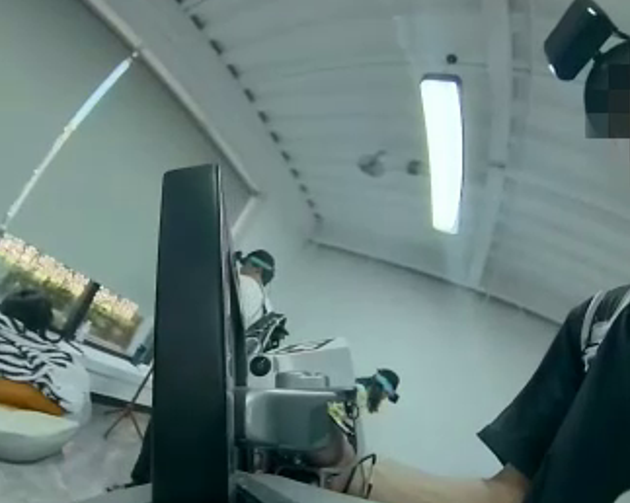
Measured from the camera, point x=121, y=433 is 1.5 meters away.
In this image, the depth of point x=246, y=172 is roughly 2.8 meters.
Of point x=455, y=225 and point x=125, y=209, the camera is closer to point x=125, y=209.
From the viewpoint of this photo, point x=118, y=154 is 1.8 meters away.
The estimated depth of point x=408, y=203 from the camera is 2.8 meters.
